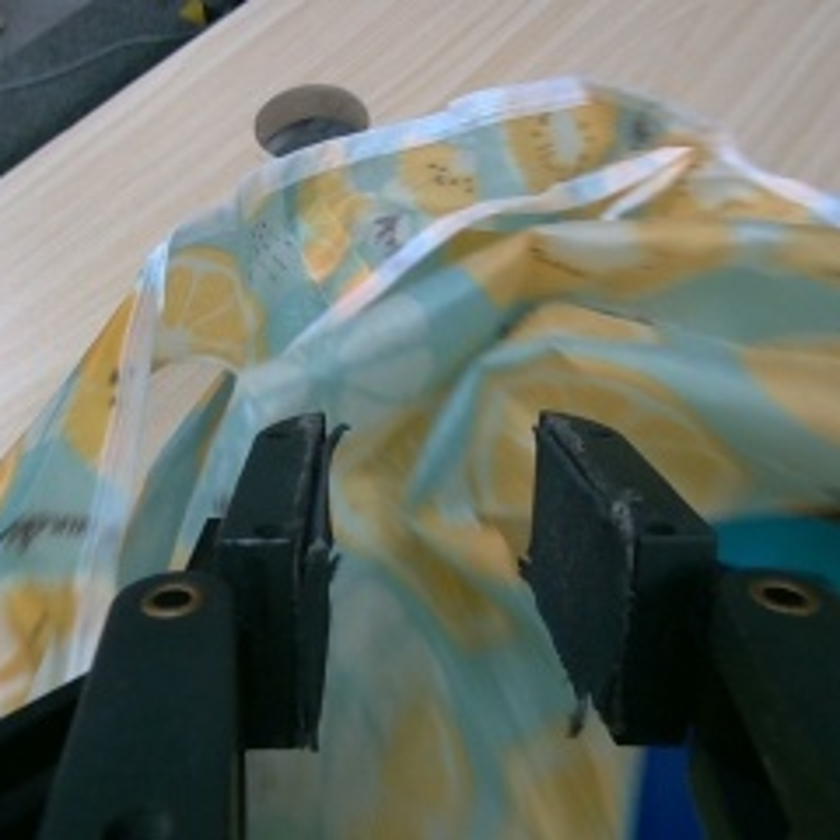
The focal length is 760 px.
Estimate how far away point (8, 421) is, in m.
0.263
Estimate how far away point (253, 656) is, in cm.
7.5
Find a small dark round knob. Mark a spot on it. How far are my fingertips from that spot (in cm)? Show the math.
Where the fingertips would meet: pixel (439, 470), depth ≈ 11.4 cm
Small dark round knob: pixel (313, 117), depth ≈ 33.3 cm
Forward = object depth - fingertip depth = 33.3 - 11.4 = 21.9 cm
Right of the fingertips ≈ -3.7 cm
Down from the fingertips ≈ -14.1 cm
Distance = √(forward² + right² + down²) = √(21.9² + (-3.7)² + (-14.1)²) = 26.3 cm
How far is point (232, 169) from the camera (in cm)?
31.8
